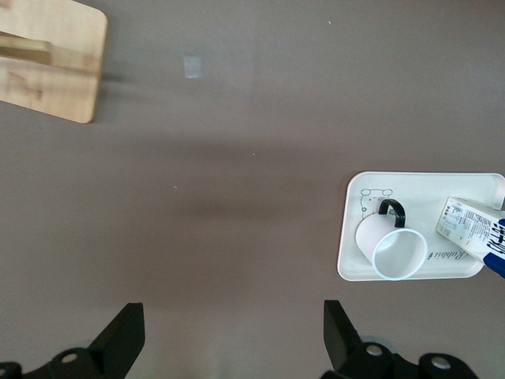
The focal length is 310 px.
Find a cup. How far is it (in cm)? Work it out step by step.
Position in the image: (395, 249)
Edges: (371, 214), (413, 273)
Size in the image = sqrt((413 - 371)**2 + (273 - 214)**2) = 72 px
Physical size ~ 11.9 cm
Depth = focal length * physical size / size in the image = 310 * 11.9 / 72 = 51.2 cm
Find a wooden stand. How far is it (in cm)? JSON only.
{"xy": [60, 35], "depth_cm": 42.3}
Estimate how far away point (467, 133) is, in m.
0.530
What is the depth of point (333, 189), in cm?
53.9
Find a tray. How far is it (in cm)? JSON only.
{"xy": [423, 193], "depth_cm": 55.7}
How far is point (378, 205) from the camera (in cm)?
55.5
